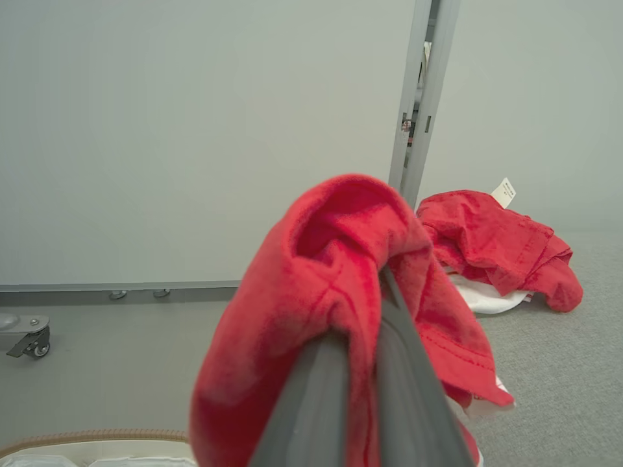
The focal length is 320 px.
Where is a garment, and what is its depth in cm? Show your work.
Position in the image: (502, 248)
Edges: (484, 282), (520, 215)
Size in the image = √((520 − 484)² + (282 − 215)²) = 76 px
Actual size ≈ 8.9 cm
Depth = focal length × actual size ÷ size in the image = 320 × 8.9 ÷ 76 = 37.5 cm
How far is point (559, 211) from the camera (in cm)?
86.3
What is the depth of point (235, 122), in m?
0.624
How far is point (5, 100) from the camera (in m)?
0.529
